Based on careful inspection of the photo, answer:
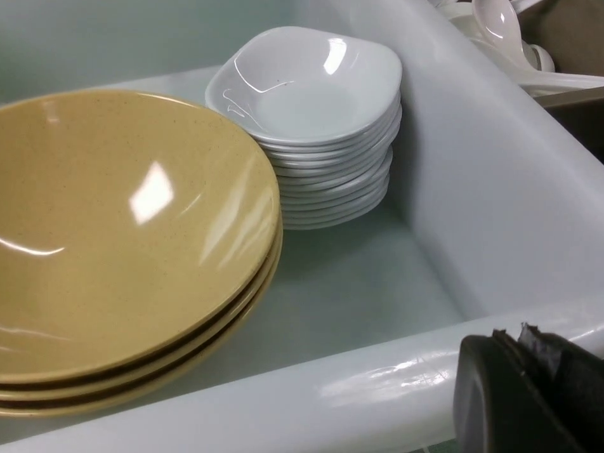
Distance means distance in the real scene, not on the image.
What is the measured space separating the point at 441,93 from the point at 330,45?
0.104 meters

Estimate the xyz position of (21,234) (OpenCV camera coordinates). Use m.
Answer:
(-0.178, 0.005, 0.362)

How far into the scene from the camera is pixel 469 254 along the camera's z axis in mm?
373

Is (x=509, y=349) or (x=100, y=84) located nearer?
(x=509, y=349)

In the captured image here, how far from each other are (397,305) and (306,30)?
0.711ft

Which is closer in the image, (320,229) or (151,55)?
(320,229)

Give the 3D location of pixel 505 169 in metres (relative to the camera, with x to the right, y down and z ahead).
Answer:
(0.114, -0.032, 0.324)

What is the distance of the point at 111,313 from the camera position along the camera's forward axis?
346 millimetres

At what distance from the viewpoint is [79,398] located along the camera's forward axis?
25.3 centimetres

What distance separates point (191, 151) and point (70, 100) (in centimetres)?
8.7

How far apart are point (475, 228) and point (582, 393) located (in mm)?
277

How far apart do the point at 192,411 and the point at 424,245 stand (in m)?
0.271

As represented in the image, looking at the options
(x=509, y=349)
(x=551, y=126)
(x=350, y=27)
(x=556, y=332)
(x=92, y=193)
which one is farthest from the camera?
(x=350, y=27)

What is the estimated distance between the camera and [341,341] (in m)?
0.379

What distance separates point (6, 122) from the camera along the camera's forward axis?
0.364 m

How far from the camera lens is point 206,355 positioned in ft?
0.899

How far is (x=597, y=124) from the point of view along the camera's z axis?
460mm

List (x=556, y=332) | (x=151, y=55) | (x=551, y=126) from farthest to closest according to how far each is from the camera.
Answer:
(x=151, y=55) > (x=551, y=126) > (x=556, y=332)

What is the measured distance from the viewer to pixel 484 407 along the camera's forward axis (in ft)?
0.310

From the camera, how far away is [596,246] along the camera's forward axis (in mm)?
272

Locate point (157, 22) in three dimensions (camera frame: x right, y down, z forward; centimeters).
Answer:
(-14.4, -20.2, 57.1)

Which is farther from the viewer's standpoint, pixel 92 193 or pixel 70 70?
pixel 70 70

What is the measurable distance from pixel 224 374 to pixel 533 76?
38.2 centimetres
